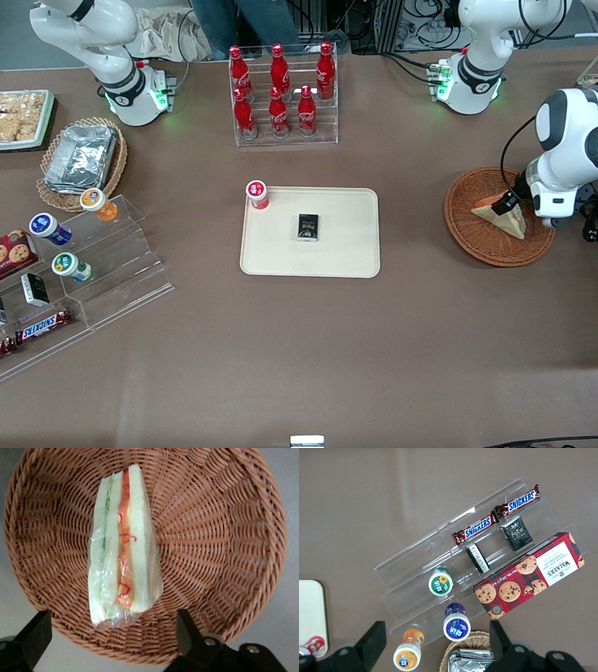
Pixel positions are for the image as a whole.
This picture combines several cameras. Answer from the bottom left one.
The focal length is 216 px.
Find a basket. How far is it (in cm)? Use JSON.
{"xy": [229, 505], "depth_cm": 23.4}
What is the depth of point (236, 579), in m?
0.241
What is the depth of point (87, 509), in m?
0.258
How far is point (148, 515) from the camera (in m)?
0.214
